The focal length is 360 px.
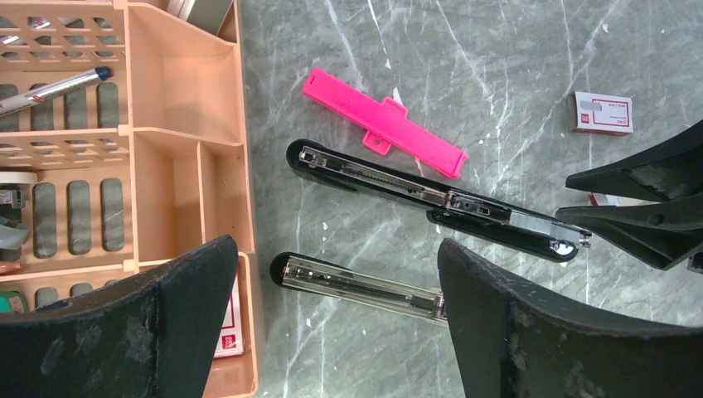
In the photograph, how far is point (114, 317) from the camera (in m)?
0.072

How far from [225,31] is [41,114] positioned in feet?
0.524

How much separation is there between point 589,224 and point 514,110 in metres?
0.138

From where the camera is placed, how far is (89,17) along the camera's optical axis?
23.0 centimetres

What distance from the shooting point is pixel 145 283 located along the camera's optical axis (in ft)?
0.298

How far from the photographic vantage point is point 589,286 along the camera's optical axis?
0.353 metres

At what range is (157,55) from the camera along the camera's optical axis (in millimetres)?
269

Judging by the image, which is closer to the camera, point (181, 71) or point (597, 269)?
point (181, 71)

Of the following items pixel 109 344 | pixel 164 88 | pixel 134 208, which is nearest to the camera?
pixel 109 344

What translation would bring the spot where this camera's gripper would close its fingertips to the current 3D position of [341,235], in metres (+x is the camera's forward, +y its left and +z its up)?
(0.166, 0.001, -0.012)

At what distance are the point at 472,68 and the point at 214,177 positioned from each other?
0.878 ft

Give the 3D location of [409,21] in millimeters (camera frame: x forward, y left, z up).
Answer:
(350, -58, 176)

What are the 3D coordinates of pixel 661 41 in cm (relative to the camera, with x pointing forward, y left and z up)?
(40.4, -35.4, 18.3)

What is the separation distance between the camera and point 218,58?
284mm

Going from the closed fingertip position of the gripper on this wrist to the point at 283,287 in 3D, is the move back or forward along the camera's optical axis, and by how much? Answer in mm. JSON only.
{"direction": "forward", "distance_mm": 130}

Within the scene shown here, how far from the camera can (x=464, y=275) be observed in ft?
0.375

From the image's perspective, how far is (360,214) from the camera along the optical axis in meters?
0.320

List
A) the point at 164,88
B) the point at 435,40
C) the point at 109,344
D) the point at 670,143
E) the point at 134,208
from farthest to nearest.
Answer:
the point at 435,40, the point at 164,88, the point at 670,143, the point at 134,208, the point at 109,344

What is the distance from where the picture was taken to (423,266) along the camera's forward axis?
1.068 feet

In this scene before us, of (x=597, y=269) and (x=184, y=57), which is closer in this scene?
(x=184, y=57)

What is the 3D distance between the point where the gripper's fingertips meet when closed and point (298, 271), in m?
0.139

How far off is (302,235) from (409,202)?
99mm

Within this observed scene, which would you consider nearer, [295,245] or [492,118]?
[295,245]

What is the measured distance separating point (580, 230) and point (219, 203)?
31.6 centimetres

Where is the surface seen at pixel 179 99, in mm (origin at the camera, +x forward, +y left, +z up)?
(278, 134, 80)

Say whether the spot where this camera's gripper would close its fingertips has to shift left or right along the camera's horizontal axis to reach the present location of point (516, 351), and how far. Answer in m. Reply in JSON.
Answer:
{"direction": "right", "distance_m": 0.043}

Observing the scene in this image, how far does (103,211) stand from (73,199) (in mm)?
24
